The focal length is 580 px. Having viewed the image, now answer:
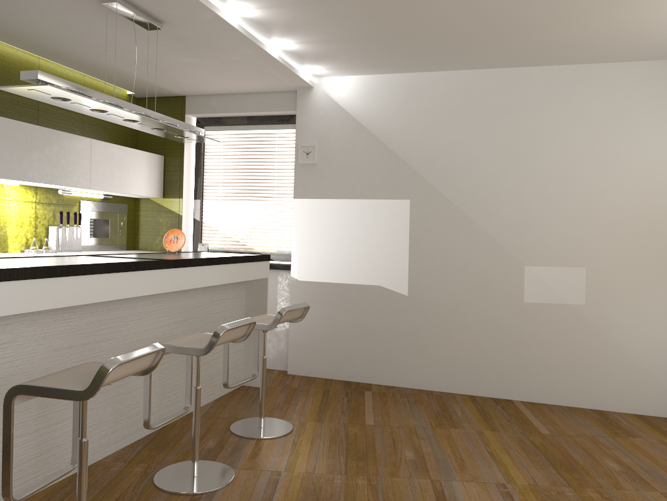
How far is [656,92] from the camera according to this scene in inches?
176

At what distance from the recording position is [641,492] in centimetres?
309

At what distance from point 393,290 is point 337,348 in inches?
29.4

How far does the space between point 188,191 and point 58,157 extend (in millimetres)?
1557

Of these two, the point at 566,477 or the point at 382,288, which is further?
the point at 382,288

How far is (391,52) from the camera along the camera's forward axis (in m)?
4.50

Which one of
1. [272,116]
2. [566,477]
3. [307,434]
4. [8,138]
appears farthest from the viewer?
[272,116]

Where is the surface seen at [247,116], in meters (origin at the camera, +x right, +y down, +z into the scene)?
(-0.87, -1.35, 5.81)

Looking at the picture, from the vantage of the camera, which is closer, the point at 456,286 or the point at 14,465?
the point at 14,465

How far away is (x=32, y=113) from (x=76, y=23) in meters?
1.21

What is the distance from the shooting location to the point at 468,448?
144 inches

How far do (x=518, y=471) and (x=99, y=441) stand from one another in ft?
7.84

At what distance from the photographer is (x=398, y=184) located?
5080 mm

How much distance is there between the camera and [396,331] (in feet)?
16.7

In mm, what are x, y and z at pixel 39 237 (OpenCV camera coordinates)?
(-2461, -112, 4834)

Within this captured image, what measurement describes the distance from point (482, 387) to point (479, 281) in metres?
0.90

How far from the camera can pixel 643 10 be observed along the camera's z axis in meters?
3.53

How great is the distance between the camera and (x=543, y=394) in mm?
4740

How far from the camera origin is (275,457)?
11.1 feet

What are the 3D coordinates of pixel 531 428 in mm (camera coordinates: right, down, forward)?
(1404, 1261, 4103)

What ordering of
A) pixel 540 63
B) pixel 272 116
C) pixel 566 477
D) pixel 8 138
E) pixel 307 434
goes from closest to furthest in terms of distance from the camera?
pixel 566 477 → pixel 307 434 → pixel 8 138 → pixel 540 63 → pixel 272 116

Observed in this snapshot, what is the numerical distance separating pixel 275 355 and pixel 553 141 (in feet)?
10.3

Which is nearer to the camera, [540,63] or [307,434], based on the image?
[307,434]
